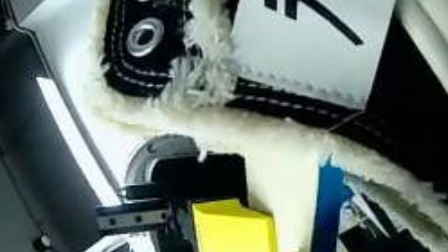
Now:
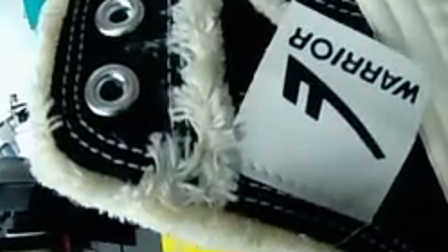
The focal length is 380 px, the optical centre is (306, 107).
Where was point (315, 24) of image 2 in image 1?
out of view
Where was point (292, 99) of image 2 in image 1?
[272, 7]
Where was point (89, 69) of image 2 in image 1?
[129, 27]
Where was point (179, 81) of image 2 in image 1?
[190, 18]
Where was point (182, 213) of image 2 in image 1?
[192, 114]
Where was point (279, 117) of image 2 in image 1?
[265, 25]
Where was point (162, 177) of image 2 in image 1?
[176, 88]
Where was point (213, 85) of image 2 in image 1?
[211, 13]
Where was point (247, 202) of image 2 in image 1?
[246, 99]
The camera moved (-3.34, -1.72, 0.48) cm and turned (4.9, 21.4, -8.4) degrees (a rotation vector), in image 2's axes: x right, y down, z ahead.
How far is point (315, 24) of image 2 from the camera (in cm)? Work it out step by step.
In image 1: out of view, so can't triangulate
Estimated depth ≈ 7.7 cm
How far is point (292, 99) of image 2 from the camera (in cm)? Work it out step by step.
In image 1: (272, 7)
Lens distortion: small
With the camera's turn undone = (272, 7) rotated by (-4.9, -21.4, 8.4) degrees = (134, 18)
Disparity in x = 134 - 292 = -158 px
Pixels from centre = 134 - 306 = -172 px
Depth = (focal length × move right - pixels from centre × move ahead) / disparity = (380 × (-3.34) - (-172) × 0.48) / (-158) = (-1269.2 - (-82.56)) / (-158) = -1186.64 / (-158) = 7.5 cm
